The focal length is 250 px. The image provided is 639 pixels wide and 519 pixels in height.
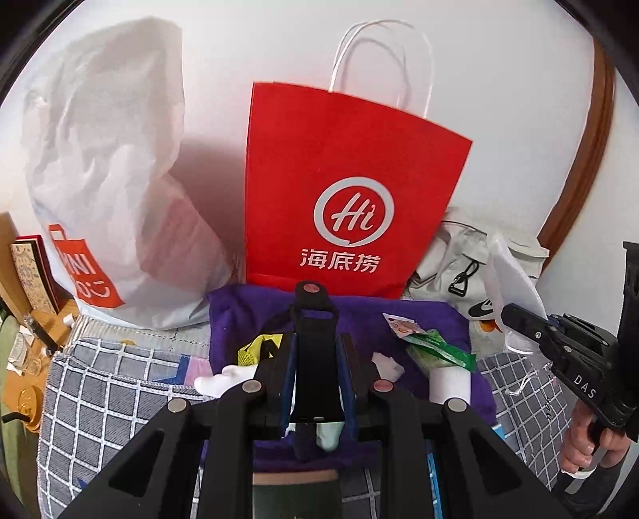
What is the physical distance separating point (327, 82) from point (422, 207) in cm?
19.8

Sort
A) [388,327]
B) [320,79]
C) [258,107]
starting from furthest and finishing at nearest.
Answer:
[388,327] > [320,79] > [258,107]

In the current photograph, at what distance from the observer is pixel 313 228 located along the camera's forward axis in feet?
0.840

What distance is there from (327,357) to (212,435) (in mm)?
74

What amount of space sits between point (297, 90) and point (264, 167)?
78 mm

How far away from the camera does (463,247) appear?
0.315 m

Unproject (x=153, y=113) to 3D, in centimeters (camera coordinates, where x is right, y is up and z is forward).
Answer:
(-11.0, 11.2, 11.1)

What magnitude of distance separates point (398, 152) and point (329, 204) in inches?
3.41

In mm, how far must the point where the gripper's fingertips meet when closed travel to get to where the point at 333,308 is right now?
23

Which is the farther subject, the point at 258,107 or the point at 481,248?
the point at 481,248

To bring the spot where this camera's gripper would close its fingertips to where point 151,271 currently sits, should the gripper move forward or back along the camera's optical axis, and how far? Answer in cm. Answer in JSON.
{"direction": "forward", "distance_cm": 4.4}

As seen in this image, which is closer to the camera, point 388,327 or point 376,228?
point 376,228

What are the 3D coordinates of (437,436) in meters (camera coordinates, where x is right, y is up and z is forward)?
(0.042, -0.054, 0.063)

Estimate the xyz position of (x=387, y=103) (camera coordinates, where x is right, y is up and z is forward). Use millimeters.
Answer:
(98, 237, 262)

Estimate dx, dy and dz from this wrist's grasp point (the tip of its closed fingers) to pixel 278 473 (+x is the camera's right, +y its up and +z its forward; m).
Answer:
(-0.028, -0.116, 0.013)

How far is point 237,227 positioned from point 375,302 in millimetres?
229

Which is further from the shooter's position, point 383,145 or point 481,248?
point 481,248

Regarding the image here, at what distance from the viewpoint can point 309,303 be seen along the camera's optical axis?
0.465 ft

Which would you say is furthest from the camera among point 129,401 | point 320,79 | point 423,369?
point 423,369

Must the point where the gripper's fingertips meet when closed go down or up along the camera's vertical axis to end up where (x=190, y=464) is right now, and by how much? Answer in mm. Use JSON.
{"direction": "down", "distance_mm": 22}

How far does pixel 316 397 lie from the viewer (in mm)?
105

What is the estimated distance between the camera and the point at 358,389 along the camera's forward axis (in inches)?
3.07

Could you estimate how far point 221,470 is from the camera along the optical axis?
4.3 cm

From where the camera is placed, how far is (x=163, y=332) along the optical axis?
26.4 cm

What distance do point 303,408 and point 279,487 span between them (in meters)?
0.107

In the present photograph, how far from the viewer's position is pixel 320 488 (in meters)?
0.139

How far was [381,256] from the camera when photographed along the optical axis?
28.9 cm
